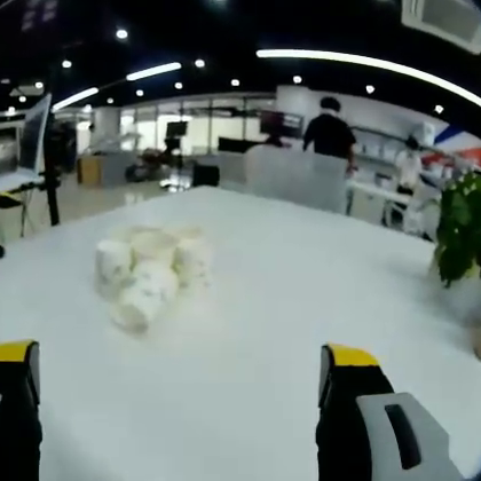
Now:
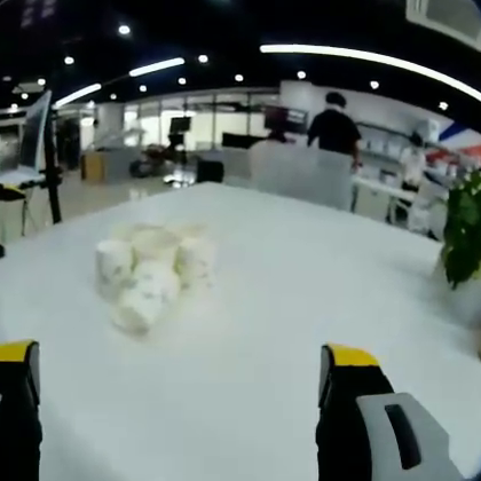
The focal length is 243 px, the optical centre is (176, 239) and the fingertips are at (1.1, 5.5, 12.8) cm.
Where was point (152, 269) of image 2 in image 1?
[151, 269]
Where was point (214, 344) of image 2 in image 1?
[212, 341]
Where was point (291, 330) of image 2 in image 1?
[287, 329]
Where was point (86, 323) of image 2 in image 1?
[86, 322]
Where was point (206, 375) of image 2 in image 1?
[205, 370]
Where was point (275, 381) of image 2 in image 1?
[272, 378]
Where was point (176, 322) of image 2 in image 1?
[175, 321]
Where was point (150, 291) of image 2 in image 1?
[149, 289]
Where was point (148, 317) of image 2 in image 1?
[147, 314]
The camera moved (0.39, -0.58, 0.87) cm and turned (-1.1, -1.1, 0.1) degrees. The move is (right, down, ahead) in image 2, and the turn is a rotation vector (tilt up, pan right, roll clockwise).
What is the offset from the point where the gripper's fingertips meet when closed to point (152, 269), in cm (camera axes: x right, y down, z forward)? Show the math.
Same point in image 1: (151, 269)
Lens distortion: small
Without the rotation = (151, 269) rotated by (1.1, 1.1, -0.1) degrees = (156, 264)
Disparity in y = 264 - 269 = -5 px, too small to triangulate
Depth by eye ~ 32.2 cm
Right of the camera = (x - centre x) * depth / focal length = (152 - 176) * 32.2 / 243 = -3.2 cm
Down from the camera = (y - centre y) * depth / focal length = (269 - 239) * 32.2 / 243 = 4.0 cm
Offset = (right, down, depth) - fingertips = (-3.2, 4.0, 32.2) - (1.1, 5.5, 12.8) = (-4.3, -1.5, 19.4) cm
If I closed now, would that point be between the fingertips? no
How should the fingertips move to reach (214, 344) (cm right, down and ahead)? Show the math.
Same point in image 1: (212, 341)
Lens distortion: small
Without the rotation = (212, 341) rotated by (1.1, 1.1, -0.1) degrees = (217, 336)
Disparity in y = 336 - 344 = -8 px, too small to triangulate
Depth by eye ~ 28.0 cm
Right of the camera ~ 4.7 cm
Down from the camera ~ 13.0 cm
Offset = (right, down, depth) - fingertips = (4.7, 13.0, 28.0) - (1.1, 5.5, 12.8) = (3.6, 7.5, 15.2) cm
If I closed now, would that point be between the fingertips? no
